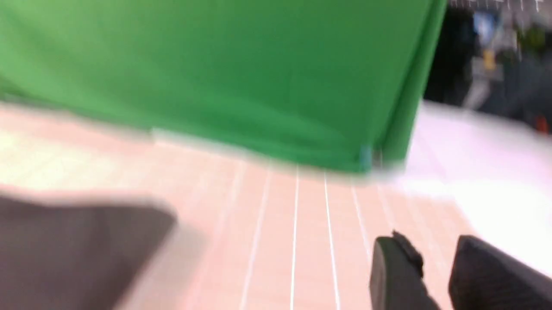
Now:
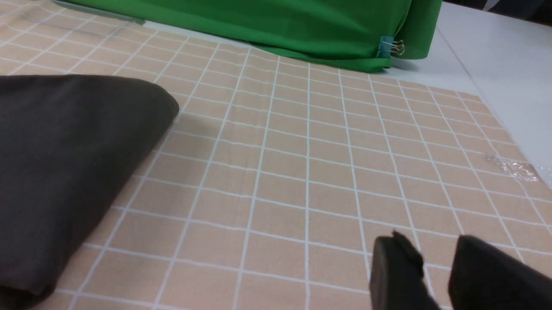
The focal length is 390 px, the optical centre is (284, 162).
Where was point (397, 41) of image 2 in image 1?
[376, 151]
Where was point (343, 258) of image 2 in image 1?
out of view
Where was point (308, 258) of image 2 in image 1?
out of view
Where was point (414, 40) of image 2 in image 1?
[392, 148]
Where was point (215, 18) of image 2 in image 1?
[217, 125]
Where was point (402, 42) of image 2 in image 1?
[380, 151]
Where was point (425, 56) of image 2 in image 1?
[401, 161]
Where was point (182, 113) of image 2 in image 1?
[184, 217]
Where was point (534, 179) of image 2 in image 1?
hidden
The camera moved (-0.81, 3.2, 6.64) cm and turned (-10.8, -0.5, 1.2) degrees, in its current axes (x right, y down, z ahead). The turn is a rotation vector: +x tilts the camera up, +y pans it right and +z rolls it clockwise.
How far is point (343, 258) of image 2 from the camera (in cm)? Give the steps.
In image 1: out of view, so can't triangulate
Depth by eye ~ 31.4 cm
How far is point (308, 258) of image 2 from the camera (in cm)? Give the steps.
In image 1: out of view, so can't triangulate
Depth by eye ~ 30.8 cm
